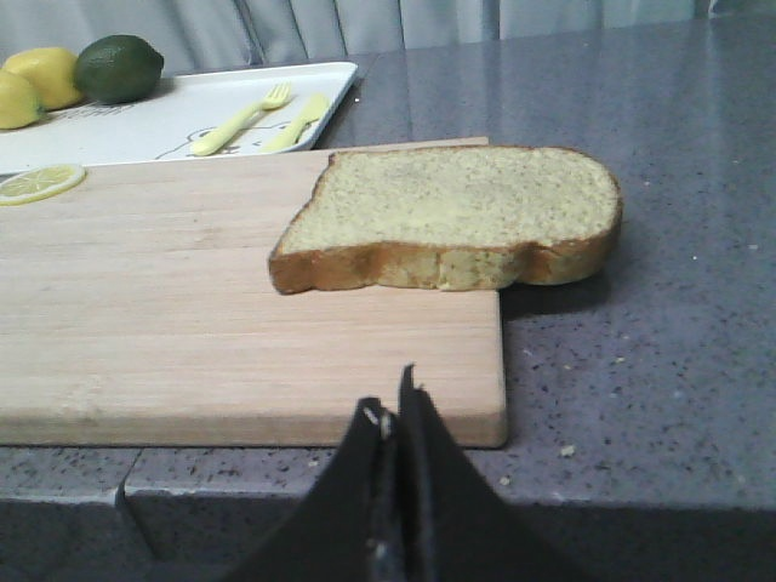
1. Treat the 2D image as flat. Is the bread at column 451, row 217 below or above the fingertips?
Above
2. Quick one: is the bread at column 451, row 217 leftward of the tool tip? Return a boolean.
False
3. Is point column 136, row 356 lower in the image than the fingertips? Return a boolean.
False
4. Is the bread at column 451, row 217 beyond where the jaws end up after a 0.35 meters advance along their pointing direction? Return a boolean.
False
